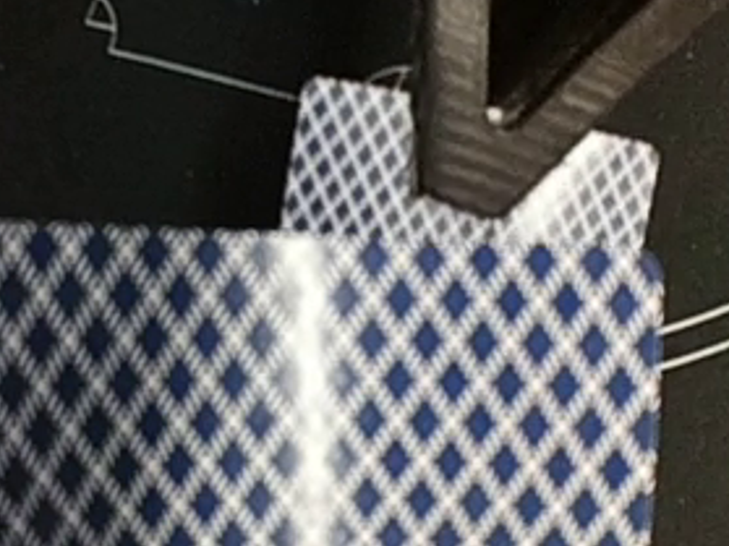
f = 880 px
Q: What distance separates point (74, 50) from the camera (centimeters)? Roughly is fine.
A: 20 cm
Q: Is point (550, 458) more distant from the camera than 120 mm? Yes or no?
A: No
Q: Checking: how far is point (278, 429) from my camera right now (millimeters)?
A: 62 mm
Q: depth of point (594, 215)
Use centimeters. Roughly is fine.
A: 15 cm
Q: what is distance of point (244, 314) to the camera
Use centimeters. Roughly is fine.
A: 6 cm
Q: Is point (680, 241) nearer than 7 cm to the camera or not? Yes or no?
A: No
